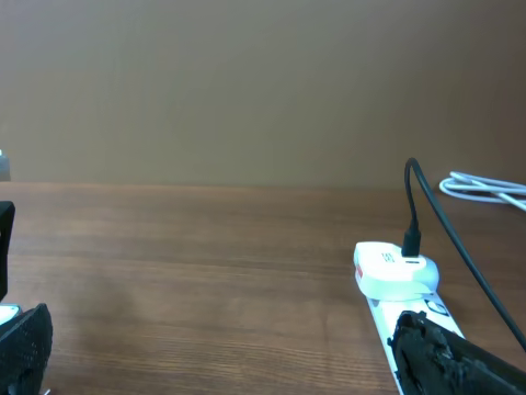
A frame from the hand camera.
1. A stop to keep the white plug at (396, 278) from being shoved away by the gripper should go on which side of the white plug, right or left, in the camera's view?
right
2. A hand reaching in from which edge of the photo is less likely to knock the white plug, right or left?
left
